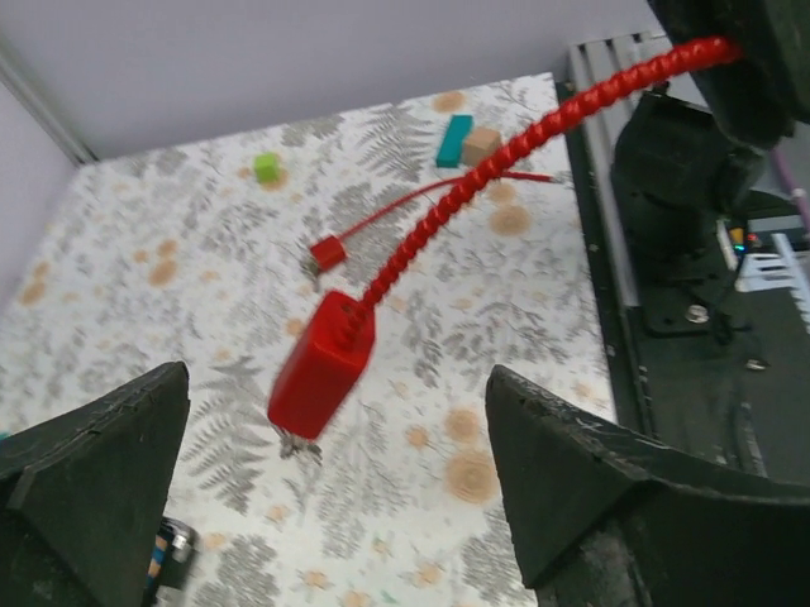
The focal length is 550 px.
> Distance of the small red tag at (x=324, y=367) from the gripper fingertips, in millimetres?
approx 6 mm
